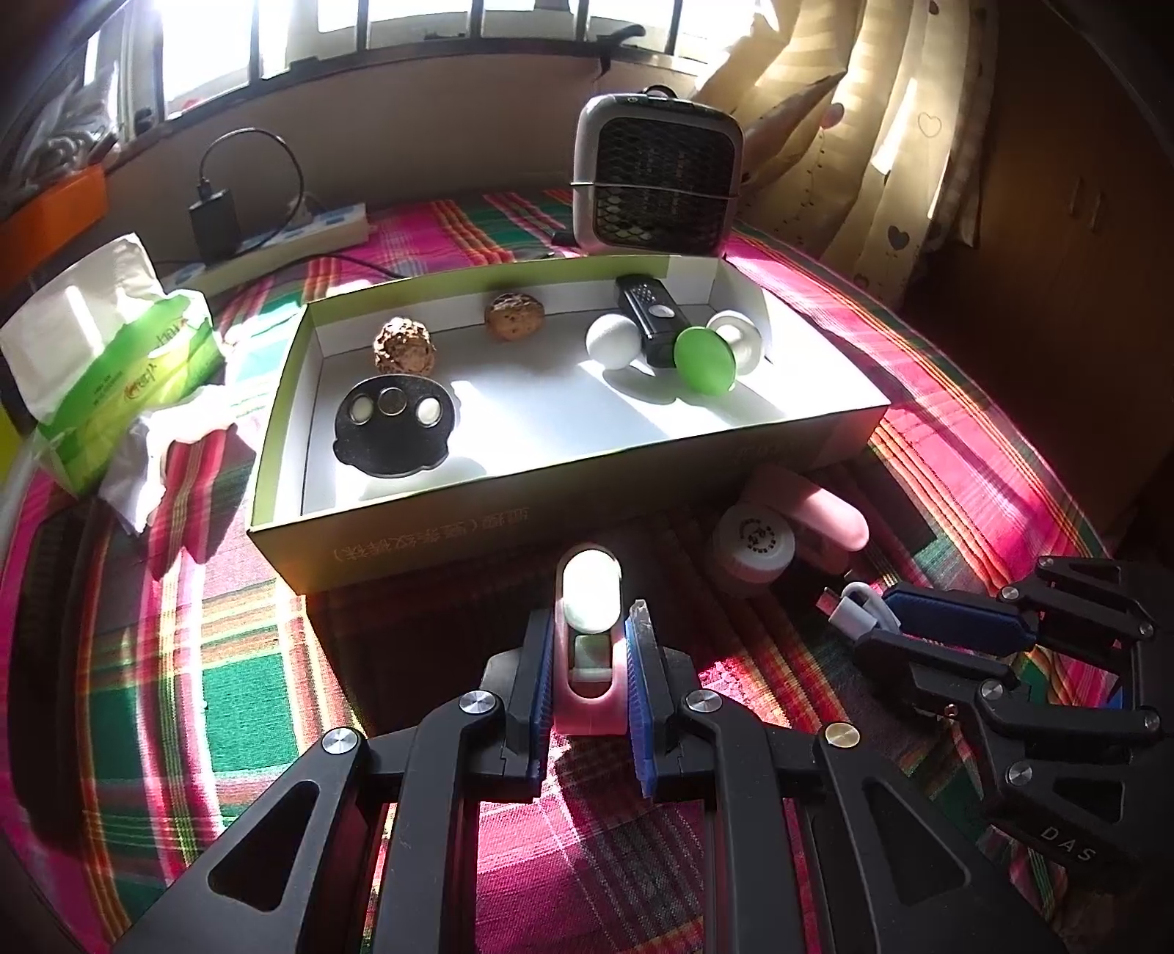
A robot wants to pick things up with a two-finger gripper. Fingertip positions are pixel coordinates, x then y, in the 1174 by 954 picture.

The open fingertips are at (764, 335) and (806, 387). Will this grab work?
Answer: No

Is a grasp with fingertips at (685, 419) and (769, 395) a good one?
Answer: Yes

